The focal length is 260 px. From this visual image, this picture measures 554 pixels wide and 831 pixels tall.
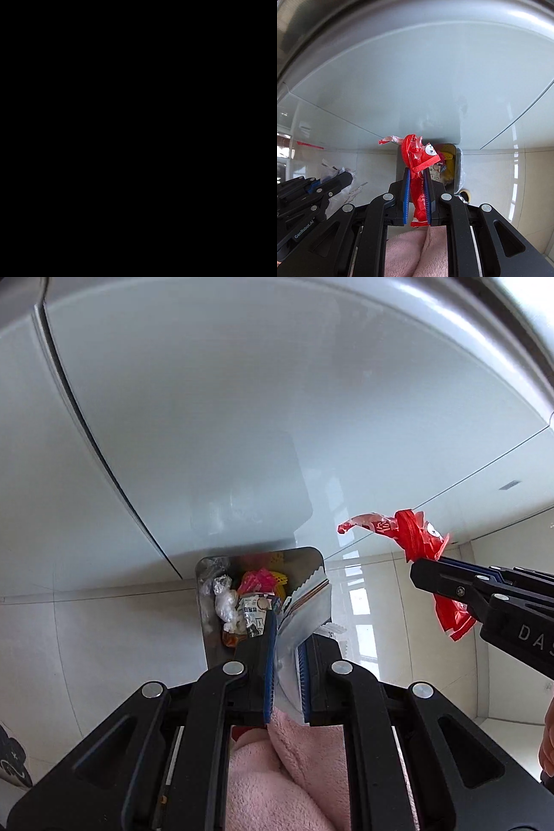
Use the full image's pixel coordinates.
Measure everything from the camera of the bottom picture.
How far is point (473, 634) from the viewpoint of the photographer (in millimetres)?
941

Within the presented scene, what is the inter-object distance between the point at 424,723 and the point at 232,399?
5.97 inches

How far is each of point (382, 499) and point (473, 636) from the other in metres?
1.12

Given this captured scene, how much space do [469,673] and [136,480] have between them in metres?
1.38

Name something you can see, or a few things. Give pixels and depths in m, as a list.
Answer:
- open trash bin (312, 559): 0.421 m
- silver foil packet (308, 614): 0.099 m
- tiled floor (75, 639): 0.581 m

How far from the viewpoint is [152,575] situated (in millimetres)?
530

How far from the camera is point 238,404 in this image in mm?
120

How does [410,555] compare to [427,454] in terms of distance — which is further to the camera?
[427,454]

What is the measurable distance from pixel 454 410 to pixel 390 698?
181mm

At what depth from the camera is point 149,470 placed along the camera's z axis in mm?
161

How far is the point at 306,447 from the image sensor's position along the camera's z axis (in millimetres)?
173

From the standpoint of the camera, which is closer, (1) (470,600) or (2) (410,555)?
(1) (470,600)

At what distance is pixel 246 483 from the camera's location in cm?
21.4

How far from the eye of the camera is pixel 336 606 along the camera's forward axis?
80.1 centimetres

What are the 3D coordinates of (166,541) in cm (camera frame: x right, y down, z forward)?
(-14.5, -1.6, 32.4)

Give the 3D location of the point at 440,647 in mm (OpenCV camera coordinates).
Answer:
(664, 388, 877)

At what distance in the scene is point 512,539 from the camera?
71.7 cm

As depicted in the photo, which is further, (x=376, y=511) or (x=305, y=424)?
(x=376, y=511)
